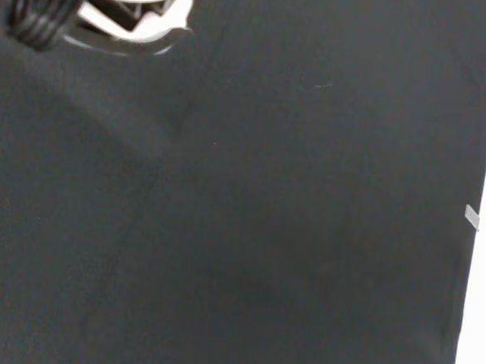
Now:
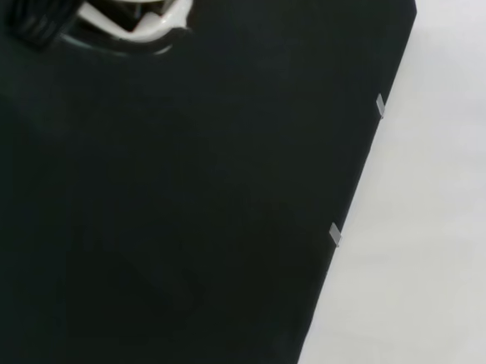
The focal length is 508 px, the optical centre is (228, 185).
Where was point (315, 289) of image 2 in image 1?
[461, 279]
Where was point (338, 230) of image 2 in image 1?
[475, 212]
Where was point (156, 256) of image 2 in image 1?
[275, 260]
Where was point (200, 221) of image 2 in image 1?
[315, 219]
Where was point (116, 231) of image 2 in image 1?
[229, 239]
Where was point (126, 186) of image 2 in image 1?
[231, 191]
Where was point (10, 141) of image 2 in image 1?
[112, 161]
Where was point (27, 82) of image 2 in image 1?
[119, 101]
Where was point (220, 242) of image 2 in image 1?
[341, 238]
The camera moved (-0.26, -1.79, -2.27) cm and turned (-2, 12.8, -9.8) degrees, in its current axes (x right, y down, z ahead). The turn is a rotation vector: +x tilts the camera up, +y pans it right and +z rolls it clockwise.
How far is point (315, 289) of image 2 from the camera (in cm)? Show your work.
In image 1: (461, 279)
Lens distortion: small
With the camera's turn undone = (461, 279) rotated by (2, -12.8, 9.8) degrees = (318, 281)
Shift in y = 281 − 289 = -8 px, too small to triangulate
Depth by eye ≈ 77.4 cm
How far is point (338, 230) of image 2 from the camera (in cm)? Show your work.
In image 1: (475, 212)
Lens distortion: small
With the camera's turn undone = (475, 212) rotated by (2, -12.8, 9.8) degrees = (341, 222)
Shift in y = 222 − 230 = -8 px, too small to triangulate
Depth by eye ≈ 82.9 cm
